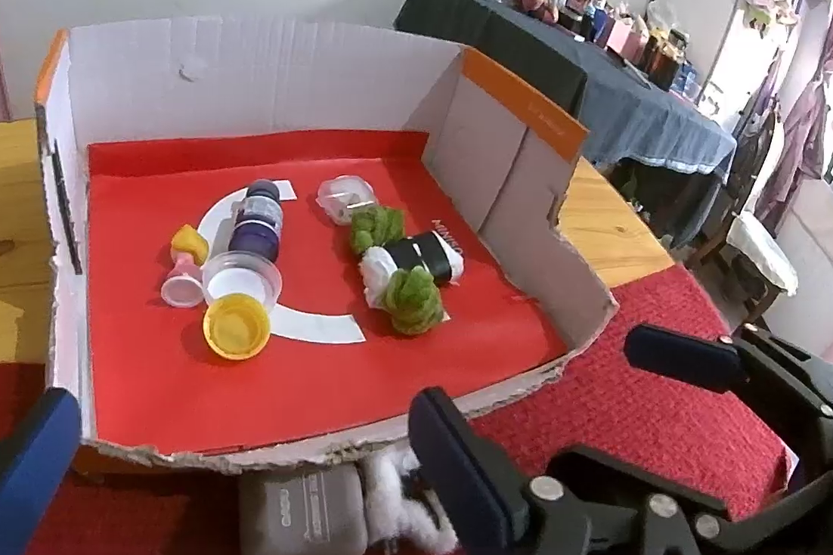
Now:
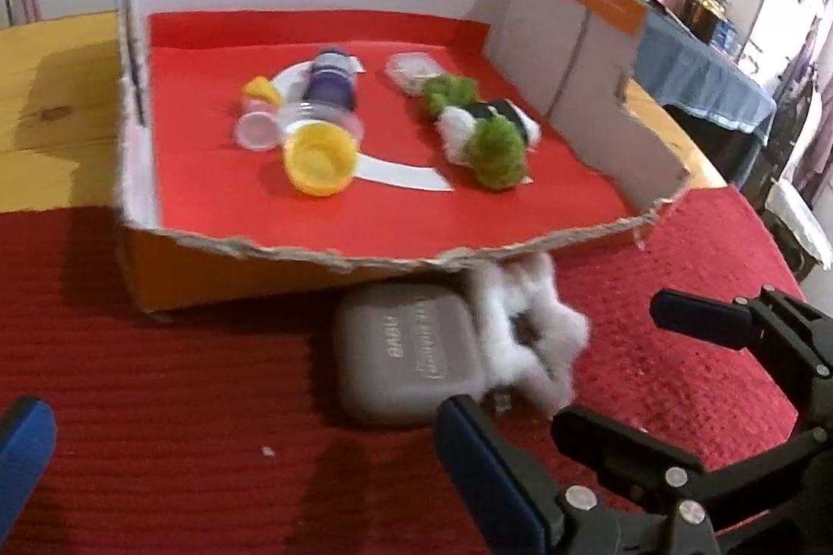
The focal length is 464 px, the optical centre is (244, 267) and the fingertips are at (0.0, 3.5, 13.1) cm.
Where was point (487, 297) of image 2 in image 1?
[379, 462]
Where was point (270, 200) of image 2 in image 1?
[190, 366]
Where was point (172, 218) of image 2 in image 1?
[99, 395]
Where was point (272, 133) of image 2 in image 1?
[195, 293]
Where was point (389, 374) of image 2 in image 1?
[280, 541]
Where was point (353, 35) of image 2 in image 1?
[289, 155]
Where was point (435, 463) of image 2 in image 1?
out of view
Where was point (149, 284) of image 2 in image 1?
[81, 461]
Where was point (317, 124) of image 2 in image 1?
[234, 289]
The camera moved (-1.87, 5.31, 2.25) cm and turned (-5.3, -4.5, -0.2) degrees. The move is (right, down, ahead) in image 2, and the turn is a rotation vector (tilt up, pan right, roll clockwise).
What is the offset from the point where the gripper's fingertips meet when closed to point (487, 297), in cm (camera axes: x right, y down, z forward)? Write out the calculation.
In image 1: (379, 462)
Lens distortion: too large to triangulate
Depth ≈ 14.8 cm
Right of the camera ≈ 8.6 cm
Down from the camera ≈ 1.1 cm
Offset = (right, down, depth) − fingertips = (8.6, 1.1, 14.8) − (0.0, 3.5, 13.1) = (8.6, -2.4, 1.7) cm
Would closing now pinch that exact spot? no
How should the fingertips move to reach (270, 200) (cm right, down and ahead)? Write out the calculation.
In image 1: (190, 366)
Lens distortion: small
Corrected for the turn = (190, 366) rotated by (5.3, 4.5, 0.2) degrees = (227, 321)
Shift in y = 321 − 200 = 121 px
Pixels from centre = 321 − 267 = 54 px
Depth = (focal length × move down − pixels from centre × move ahead) / shift = (464 × 5.31 − 54 × 2.25) / 121 = (2463.84 − 121.5) / 121 = 2342.34 / 121 = 19.4 cm
Right of the camera = (x − centre x) × depth / focal length = (270 − 244) × 19.4 / 464 = 1.1 cm
Down from the camera = (y − centre y) × depth / focal length = (200 − 267) × 19.4 / 464 = -2.8 cm
Offset = (right, down, depth) − fingertips = (1.1, -2.8, 19.4) − (0.0, 3.5, 13.1) = (1.1, -6.3, 6.3) cm
Would closing now pinch that exact spot? no
